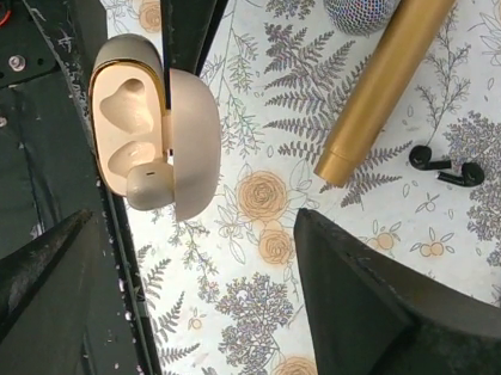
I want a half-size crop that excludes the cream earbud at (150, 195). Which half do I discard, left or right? left
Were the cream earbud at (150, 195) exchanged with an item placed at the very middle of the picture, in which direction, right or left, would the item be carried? left
